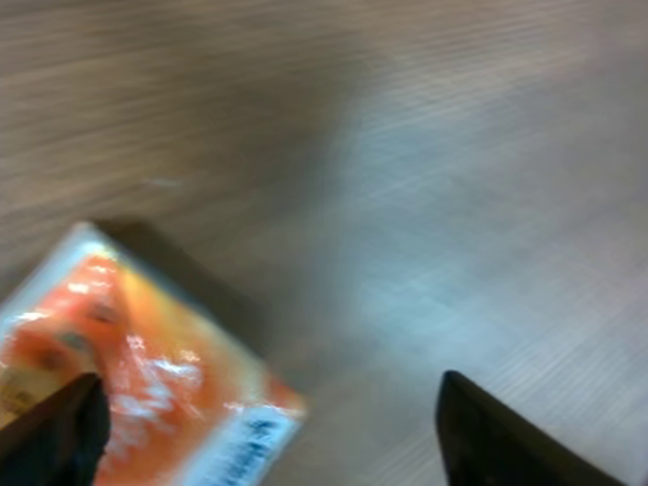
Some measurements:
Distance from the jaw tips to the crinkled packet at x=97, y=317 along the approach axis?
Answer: 1.2 centimeters
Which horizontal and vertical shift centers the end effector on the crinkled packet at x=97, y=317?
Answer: Left: 3.8 centimeters / up: 1.1 centimeters
